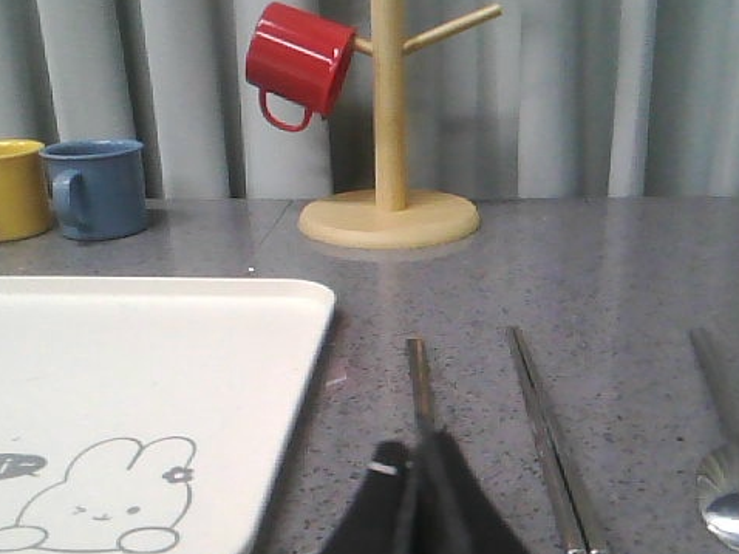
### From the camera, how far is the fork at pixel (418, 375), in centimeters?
37.1 cm or so.

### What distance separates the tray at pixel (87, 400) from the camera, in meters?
Maybe 0.359 m.

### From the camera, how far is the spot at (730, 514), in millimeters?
Close to 264 mm.

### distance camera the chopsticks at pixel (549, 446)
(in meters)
0.303 m or so.

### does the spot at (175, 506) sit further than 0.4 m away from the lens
no

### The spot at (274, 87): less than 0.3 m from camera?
no

